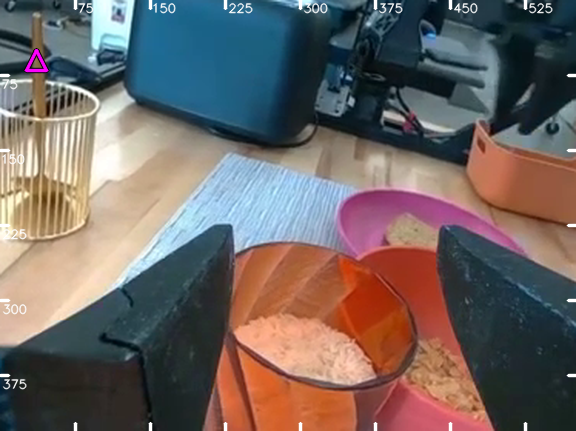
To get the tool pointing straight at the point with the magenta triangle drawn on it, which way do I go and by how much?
6.6 in to the left and 0.3 in up to line up with the point with the magenta triangle drawn on it.
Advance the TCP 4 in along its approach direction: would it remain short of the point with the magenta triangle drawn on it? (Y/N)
Y
